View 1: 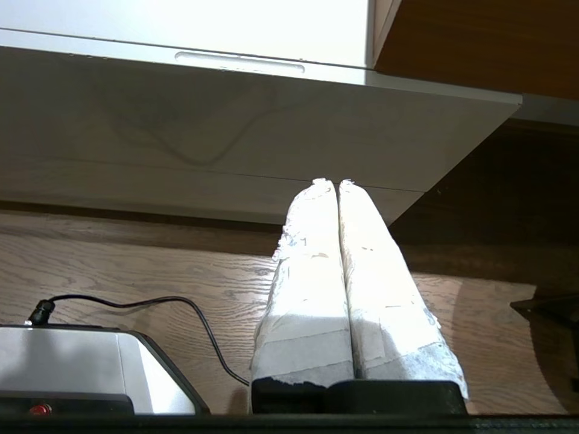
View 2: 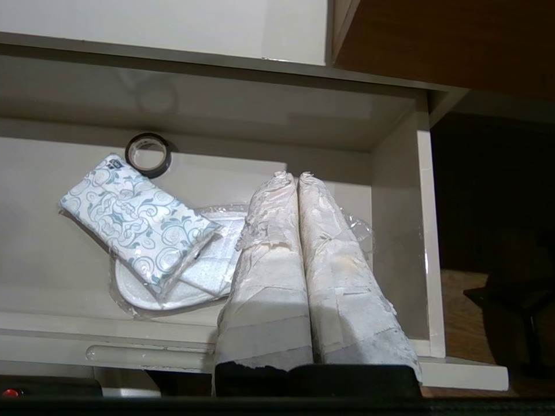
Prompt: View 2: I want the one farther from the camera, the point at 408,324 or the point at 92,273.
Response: point at 92,273

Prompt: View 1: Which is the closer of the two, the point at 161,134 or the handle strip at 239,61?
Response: handle strip at 239,61

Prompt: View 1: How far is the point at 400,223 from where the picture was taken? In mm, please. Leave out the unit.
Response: 918

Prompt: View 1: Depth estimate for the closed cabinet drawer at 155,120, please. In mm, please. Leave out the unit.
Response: 455

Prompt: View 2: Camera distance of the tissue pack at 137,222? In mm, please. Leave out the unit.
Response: 437

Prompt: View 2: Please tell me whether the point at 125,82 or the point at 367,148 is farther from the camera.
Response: point at 367,148

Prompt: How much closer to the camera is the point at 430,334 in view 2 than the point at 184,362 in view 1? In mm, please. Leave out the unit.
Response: 457

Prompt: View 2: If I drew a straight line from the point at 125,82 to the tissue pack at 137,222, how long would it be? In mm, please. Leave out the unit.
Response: 160

